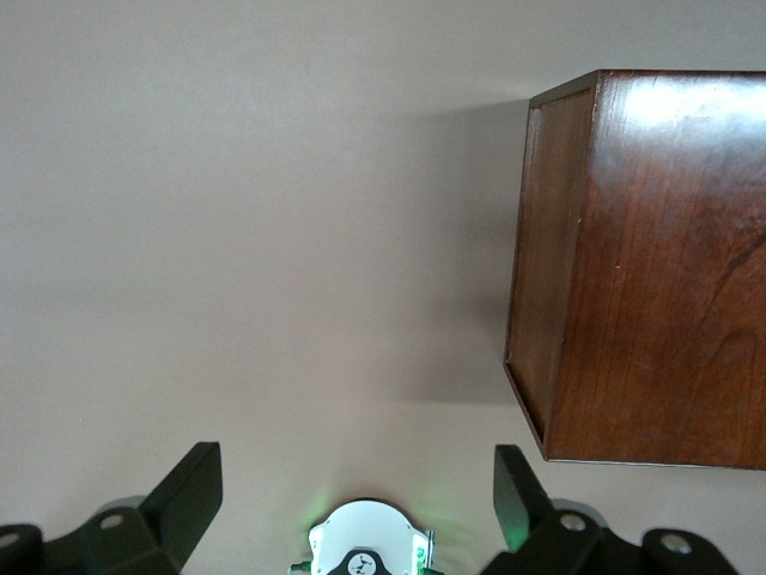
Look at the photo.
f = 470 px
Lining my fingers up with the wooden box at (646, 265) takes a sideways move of 0.227m right.
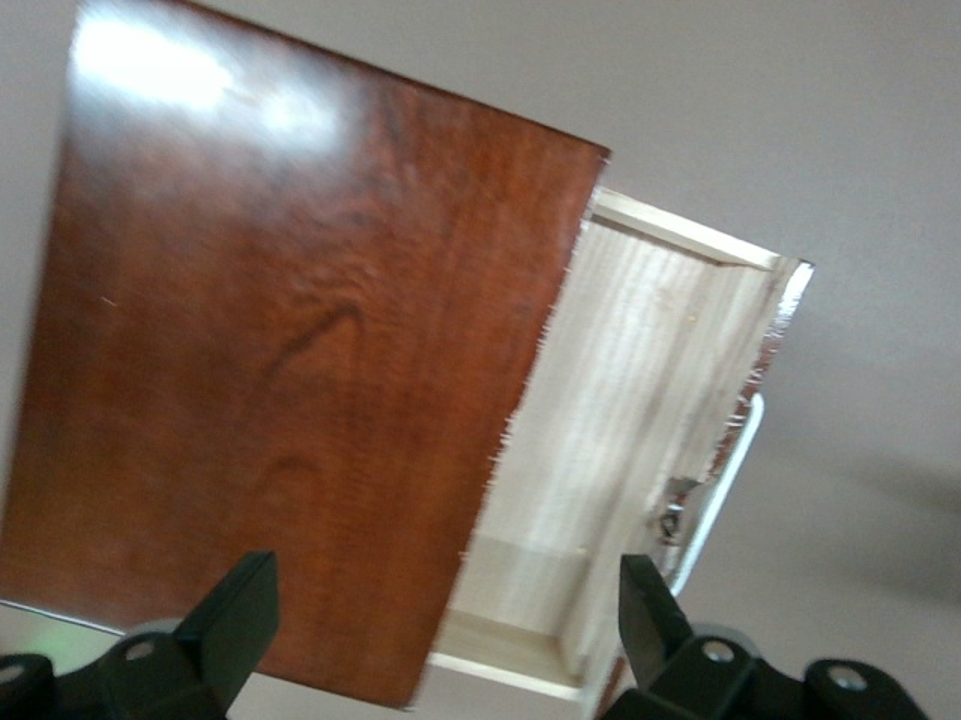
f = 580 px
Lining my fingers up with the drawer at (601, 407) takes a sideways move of 0.089m right.
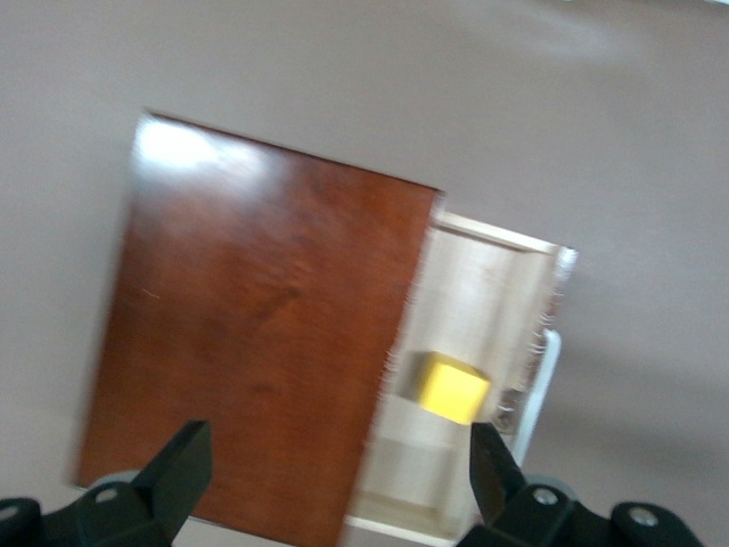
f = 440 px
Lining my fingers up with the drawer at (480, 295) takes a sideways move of 0.126m right.
